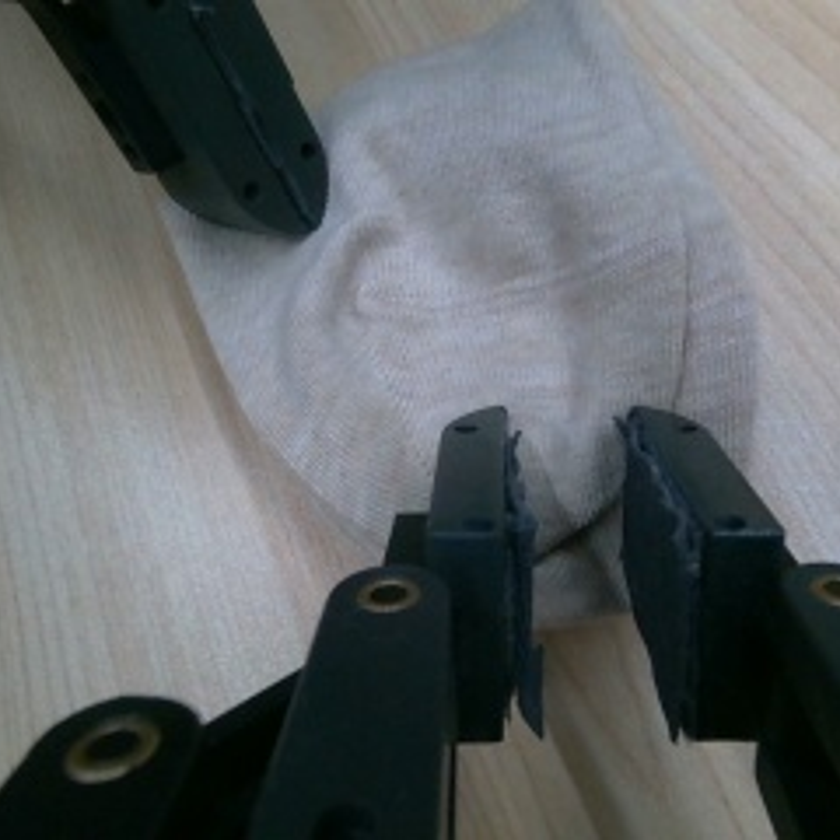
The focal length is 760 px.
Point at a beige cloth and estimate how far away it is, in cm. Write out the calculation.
Location: (516, 278)
Endpoints: (292, 463), (720, 203)
Size in pixels = sqrt((720 - 292)^2 + (463 - 203)^2) = 501 px
True size ≈ 6.8 cm
Distance from the camera = focal length * true size / size in pixels = 760 * 6.8 / 501 = 10.3 cm
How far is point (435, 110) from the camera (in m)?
0.116
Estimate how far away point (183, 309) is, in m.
0.137
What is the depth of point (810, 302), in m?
0.133
